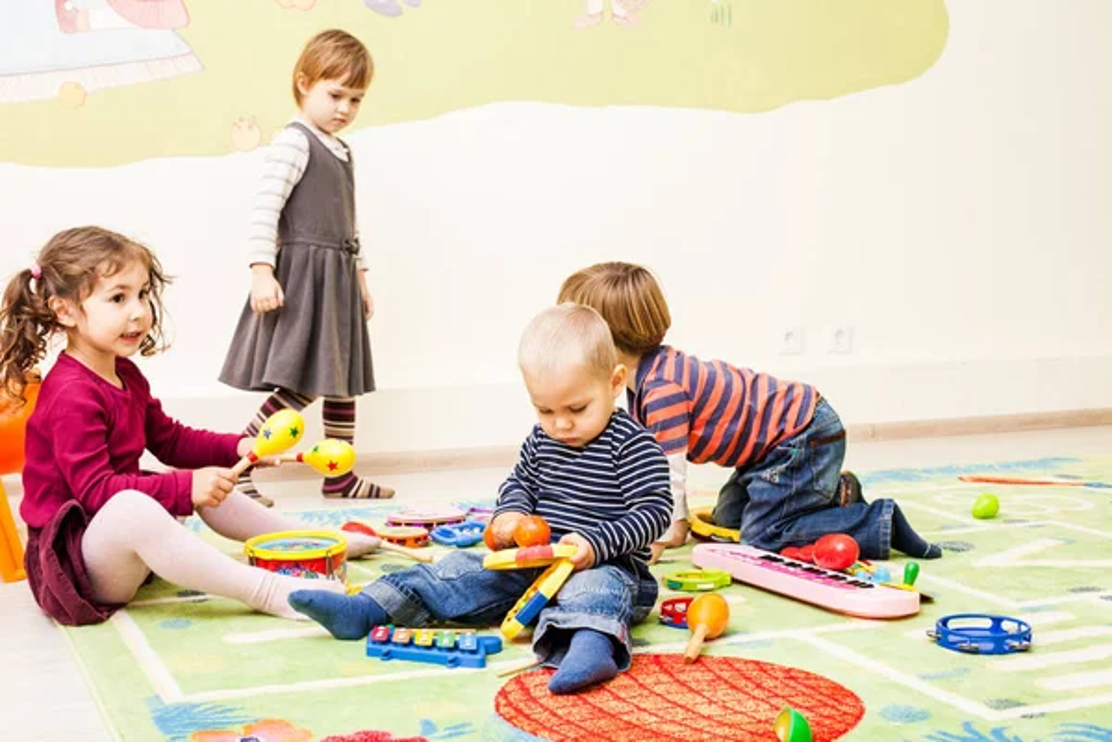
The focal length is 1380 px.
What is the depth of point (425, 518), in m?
2.580
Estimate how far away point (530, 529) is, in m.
1.795
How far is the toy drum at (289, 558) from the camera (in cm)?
202.1
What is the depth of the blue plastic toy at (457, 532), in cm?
246.9
